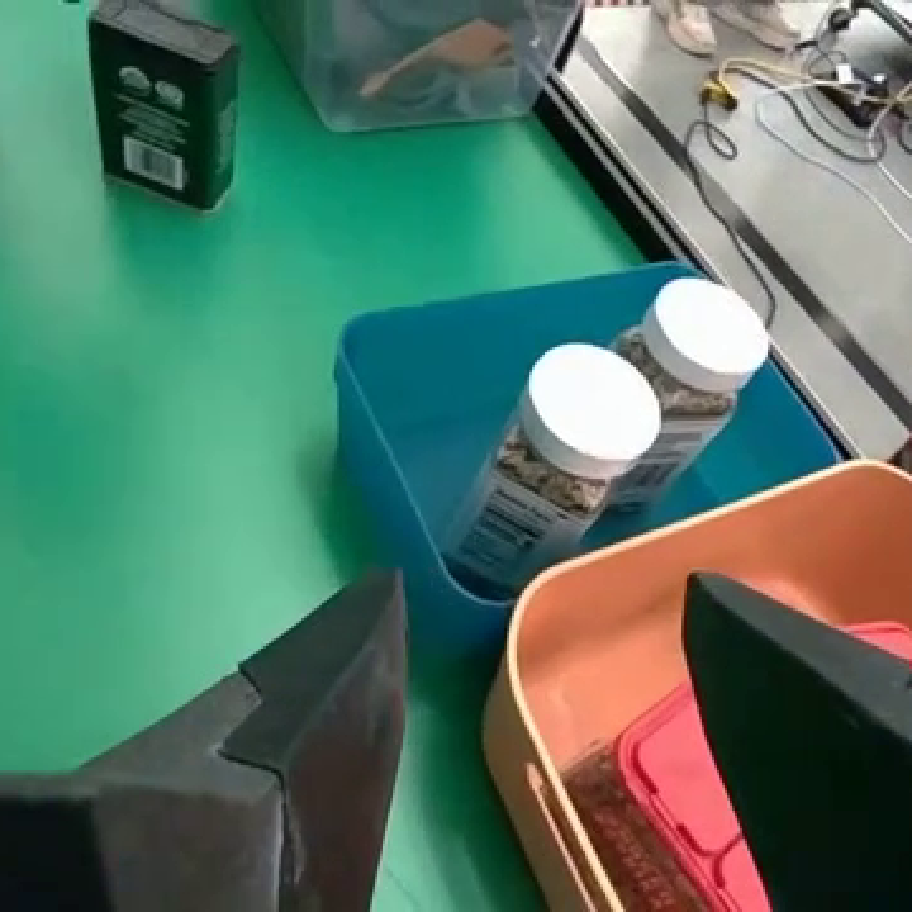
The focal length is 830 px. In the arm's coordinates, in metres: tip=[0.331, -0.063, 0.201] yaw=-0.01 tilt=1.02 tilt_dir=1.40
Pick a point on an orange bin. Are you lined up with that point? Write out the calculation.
Orange bin: pixel (844, 540)
Spot straight below the gripper: (351, 878)
Error right in the picture ≈ 0.191 m
Error up in the picture ≈ 0.129 m
Picture right, in the arm's axes = (cos(yaw), sin(yaw)) = (cos(-0.01), sin(-0.01)) = (1.000, -0.010)
Picture up, in the arm's axes = (-sin(yaw), cos(yaw)) = (0.010, 1.000)
Move = error right × picture right + error up × picture up = 0.191 × (1.000, -0.010) + 0.129 × (0.010, 1.000) = (0.192, 0.127) m
Goal = tip + move = (0.331, -0.063) + (0.192, 0.127) = (0.523, 0.064) m
Length of the move = √(0.192² + 0.127²) = 0.230 m
Lined up (within 0.02 m)? 0.230 ≥ 0.02, so no
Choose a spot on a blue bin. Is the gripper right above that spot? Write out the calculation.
Blue bin: pixel (431, 366)
Spot straight below the gripper: (351, 878)
Error right in the picture ≈ 0.011 m
Error up in the picture ≈ 0.192 m
Picture right, in the arm's axes = (cos(yaw), sin(yaw)) = (cos(-0.01), sin(-0.01)) = (1.000, -0.010)
Picture up, in the arm's axes = (-sin(yaw), cos(yaw)) = (0.010, 1.000)
Move = error right × picture right + error up × picture up = 0.011 × (1.000, -0.010) + 0.192 × (0.010, 1.000) = (0.013, 0.192) m
Goal = tip + move = (0.331, -0.063) + (0.013, 0.192) = (0.344, 0.129) m
Length of the move = √(0.013² + 0.192²) = 0.192 m
Lined up (within 0.02 m)? 0.192 ≥ 0.02, so no
